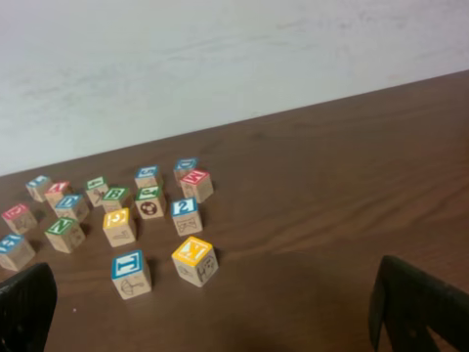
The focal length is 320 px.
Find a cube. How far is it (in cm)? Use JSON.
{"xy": [195, 262], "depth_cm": 28.8}
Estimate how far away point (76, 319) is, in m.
0.300
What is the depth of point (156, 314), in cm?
28.7
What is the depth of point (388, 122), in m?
0.492
